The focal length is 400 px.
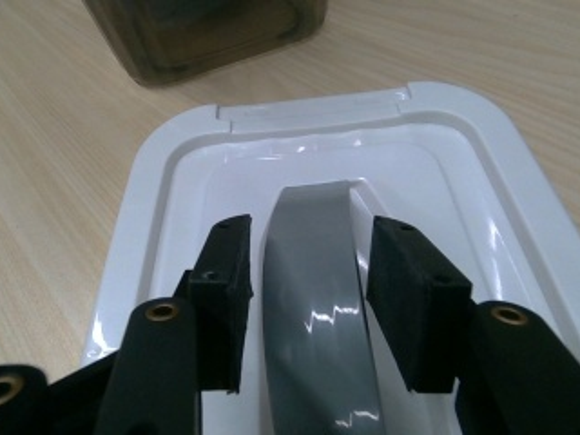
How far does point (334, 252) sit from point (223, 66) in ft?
0.565

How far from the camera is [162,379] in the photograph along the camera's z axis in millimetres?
52

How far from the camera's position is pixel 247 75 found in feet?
0.734

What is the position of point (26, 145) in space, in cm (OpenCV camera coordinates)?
(-14.2, -3.9, 20.5)

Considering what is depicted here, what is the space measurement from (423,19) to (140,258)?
8.46 inches

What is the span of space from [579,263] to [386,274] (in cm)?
9.5

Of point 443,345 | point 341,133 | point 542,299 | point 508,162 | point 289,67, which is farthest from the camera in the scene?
point 289,67

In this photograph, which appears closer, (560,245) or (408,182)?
(560,245)

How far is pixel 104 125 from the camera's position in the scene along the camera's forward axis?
0.209 meters

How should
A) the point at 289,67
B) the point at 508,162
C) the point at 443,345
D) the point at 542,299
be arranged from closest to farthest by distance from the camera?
1. the point at 443,345
2. the point at 542,299
3. the point at 508,162
4. the point at 289,67

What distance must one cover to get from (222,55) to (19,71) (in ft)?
0.460

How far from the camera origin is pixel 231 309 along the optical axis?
0.072 metres

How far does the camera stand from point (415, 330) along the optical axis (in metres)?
0.074

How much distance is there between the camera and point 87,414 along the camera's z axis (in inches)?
2.32

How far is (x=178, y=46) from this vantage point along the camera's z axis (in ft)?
0.675

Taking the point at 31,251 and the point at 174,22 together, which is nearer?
the point at 31,251

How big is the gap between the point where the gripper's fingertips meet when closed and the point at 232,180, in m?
0.069

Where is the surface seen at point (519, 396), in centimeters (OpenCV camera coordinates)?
(2.9, 2.3, 5.2)

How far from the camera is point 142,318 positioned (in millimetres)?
64

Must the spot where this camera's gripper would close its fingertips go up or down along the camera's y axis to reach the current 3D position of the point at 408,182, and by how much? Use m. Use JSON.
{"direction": "up", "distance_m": 0.022}

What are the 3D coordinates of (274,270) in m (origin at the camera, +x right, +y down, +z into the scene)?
(-0.004, 0.013, 0.093)

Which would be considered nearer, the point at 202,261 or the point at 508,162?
the point at 202,261

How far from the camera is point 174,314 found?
0.066m

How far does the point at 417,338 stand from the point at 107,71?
9.53 inches

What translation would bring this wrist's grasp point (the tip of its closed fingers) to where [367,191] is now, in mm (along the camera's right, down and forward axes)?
(29, -18, 56)

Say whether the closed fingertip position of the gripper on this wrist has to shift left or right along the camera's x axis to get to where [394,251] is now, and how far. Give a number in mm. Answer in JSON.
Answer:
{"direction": "right", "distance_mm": 18}
